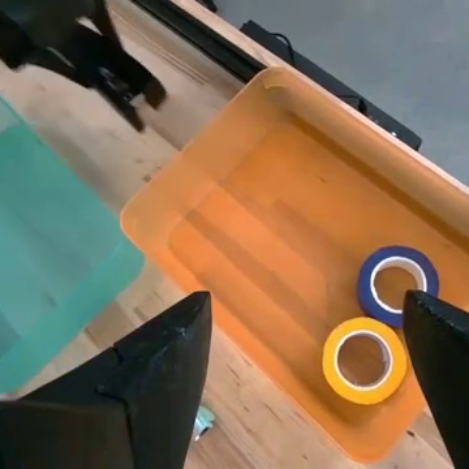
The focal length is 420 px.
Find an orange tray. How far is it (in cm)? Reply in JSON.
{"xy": [279, 196], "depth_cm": 38.5}
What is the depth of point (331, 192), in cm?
37.9
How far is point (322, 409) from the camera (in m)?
0.329
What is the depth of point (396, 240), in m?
0.358
